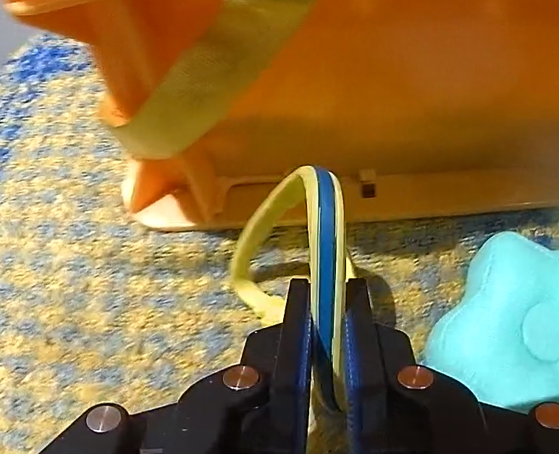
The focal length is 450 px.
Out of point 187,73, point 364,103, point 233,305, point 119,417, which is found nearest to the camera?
point 119,417

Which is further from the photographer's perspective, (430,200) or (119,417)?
(430,200)

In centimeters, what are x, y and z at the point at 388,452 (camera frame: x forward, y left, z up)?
(6.9, -1.8, -4.0)

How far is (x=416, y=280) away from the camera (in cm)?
16.2

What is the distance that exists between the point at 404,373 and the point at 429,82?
0.286 feet

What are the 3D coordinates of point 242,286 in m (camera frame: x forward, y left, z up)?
(0.159, 0.013, -0.021)

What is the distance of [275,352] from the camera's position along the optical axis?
0.313 ft

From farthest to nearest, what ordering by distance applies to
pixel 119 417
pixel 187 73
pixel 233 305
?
pixel 233 305
pixel 187 73
pixel 119 417

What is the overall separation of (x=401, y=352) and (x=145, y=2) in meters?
0.10

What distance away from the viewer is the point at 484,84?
0.406ft

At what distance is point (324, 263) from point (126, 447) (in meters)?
0.06

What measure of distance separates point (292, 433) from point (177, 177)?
11.7 centimetres

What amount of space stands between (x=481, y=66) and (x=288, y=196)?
0.07m

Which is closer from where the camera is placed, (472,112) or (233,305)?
(472,112)

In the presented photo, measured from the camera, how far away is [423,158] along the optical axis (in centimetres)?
15.9

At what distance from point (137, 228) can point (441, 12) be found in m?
0.14

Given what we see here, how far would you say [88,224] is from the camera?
6.96 inches

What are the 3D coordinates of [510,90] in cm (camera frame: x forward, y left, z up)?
(12.5, -7.4, 4.3)

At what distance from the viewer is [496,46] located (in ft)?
0.36

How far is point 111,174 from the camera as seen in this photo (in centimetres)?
19.1

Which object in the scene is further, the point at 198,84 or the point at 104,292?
the point at 104,292

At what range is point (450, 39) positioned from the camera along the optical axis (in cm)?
11.0

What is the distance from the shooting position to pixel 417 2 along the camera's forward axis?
10.0 centimetres
